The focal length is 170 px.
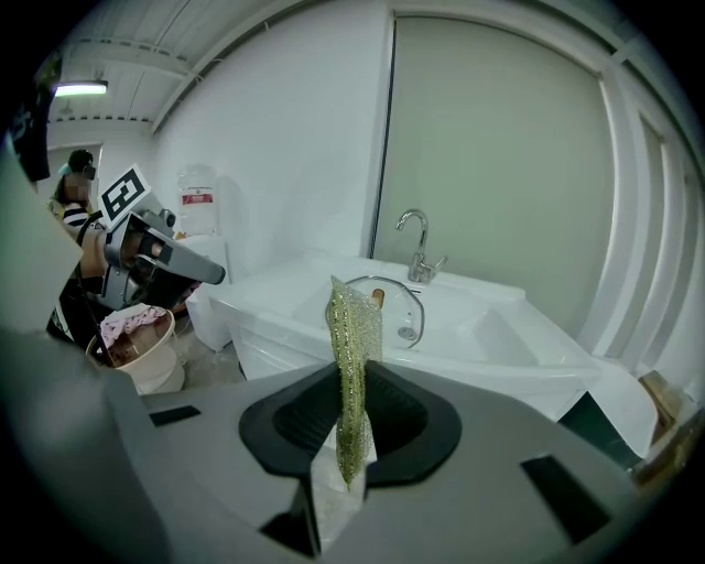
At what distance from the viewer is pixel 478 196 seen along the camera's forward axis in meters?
0.630

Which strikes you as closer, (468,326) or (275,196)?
(468,326)

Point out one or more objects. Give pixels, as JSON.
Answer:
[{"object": "glass lid", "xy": [411, 301]}, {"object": "amber knob", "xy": [378, 295]}, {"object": "white sink", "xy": [508, 336]}]

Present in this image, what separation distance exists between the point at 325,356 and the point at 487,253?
864 mm

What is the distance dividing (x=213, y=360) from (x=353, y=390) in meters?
1.760

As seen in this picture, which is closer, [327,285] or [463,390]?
[463,390]

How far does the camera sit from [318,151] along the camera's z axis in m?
0.655

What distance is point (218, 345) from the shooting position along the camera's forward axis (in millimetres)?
1194

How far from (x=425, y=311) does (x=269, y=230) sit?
897 millimetres

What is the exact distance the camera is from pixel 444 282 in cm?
63.6

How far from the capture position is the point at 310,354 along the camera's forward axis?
28.9cm

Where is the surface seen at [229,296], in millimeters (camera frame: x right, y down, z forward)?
(-308, 42, 356)

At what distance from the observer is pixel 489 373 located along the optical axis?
0.678 feet

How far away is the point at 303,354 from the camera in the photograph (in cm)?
32.6

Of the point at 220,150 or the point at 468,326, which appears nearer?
the point at 468,326

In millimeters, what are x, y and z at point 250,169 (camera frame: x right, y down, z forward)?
(-626, -673, 802)

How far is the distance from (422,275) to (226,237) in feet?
4.275

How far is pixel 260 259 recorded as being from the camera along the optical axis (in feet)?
3.140
